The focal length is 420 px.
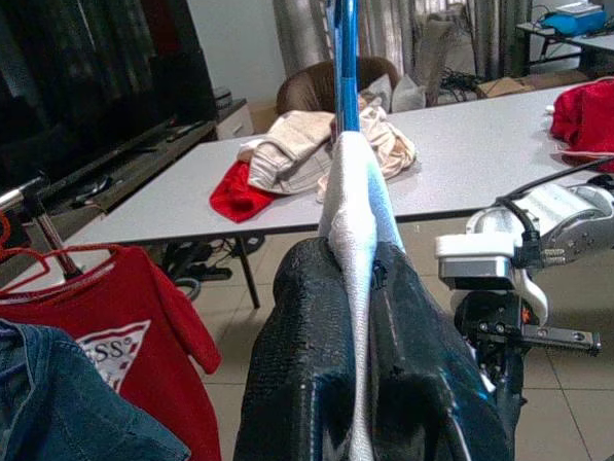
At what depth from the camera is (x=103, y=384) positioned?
1.973 ft

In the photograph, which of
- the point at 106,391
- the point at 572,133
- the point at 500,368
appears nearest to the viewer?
the point at 500,368

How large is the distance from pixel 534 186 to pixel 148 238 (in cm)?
75.5

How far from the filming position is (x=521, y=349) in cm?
29.4

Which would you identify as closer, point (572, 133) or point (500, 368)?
point (500, 368)

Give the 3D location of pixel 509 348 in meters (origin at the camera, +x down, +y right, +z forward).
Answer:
(0.083, 0.143, 0.293)

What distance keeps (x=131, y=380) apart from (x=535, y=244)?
73.2 cm

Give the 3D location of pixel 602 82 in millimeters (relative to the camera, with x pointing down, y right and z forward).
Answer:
(-294, 586, 819)

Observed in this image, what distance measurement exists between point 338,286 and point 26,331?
0.579m

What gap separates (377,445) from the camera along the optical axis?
2.49 inches

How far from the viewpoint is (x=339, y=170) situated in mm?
96

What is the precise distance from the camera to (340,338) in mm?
63

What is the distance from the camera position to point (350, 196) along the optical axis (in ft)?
0.285

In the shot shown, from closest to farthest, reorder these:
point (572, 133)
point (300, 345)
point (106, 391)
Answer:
1. point (300, 345)
2. point (106, 391)
3. point (572, 133)

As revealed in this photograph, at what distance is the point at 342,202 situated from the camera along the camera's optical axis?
3.42 inches

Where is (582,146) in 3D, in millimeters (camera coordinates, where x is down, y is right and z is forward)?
(-160, 524, 786)

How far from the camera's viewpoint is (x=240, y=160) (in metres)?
0.942

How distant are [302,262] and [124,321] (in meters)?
0.752

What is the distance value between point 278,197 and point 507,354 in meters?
0.675

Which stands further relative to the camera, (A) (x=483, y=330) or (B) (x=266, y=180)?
(B) (x=266, y=180)

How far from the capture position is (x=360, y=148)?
0.329 feet

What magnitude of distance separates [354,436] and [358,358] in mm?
12
